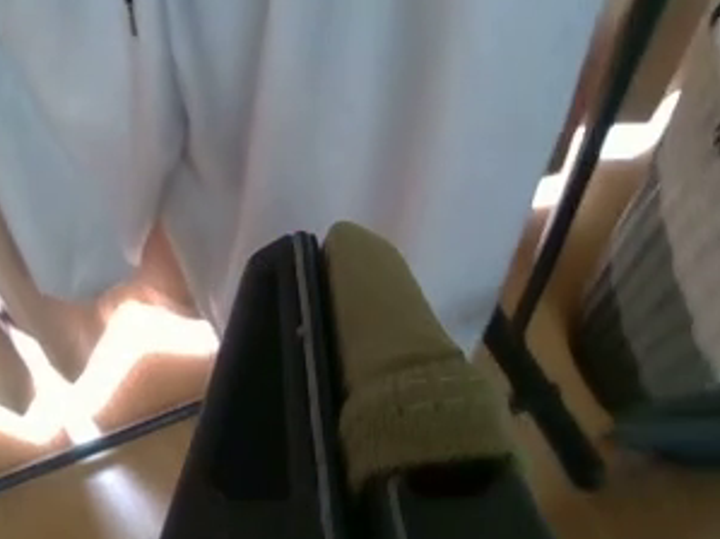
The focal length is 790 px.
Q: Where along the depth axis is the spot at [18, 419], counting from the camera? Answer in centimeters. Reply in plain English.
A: The camera is separated from the spot at [18, 419] by 94.1 cm.
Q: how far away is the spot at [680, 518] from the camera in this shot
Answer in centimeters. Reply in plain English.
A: The spot at [680, 518] lies at roughly 96.7 cm from the camera.
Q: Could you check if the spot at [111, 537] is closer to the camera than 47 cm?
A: Nope.
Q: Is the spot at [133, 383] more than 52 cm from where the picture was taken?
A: Yep.
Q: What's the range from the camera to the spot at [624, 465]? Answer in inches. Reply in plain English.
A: In camera coordinates, the spot at [624, 465] has a depth of 39.2 in.
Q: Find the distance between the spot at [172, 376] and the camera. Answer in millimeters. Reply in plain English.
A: The camera is separated from the spot at [172, 376] by 1006 mm.
